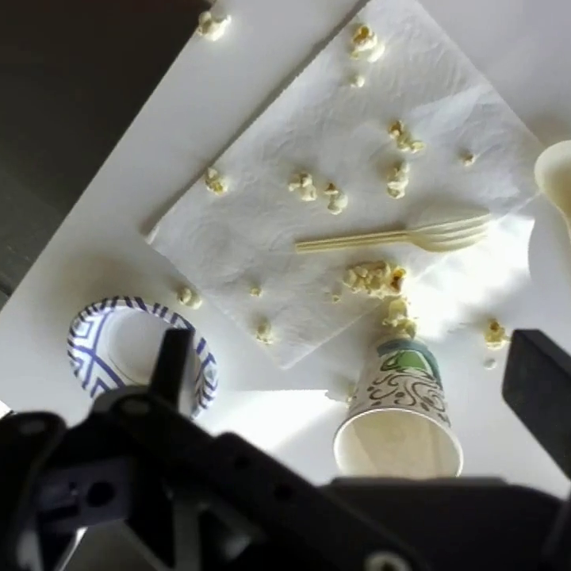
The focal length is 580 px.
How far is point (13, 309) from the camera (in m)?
0.603
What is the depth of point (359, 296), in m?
0.485
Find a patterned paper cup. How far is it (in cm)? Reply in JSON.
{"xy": [394, 441], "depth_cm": 39.1}
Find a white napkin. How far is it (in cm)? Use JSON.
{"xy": [224, 236], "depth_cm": 49.3}
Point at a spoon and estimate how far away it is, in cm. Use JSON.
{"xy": [567, 161], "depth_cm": 39.0}
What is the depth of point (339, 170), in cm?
43.9
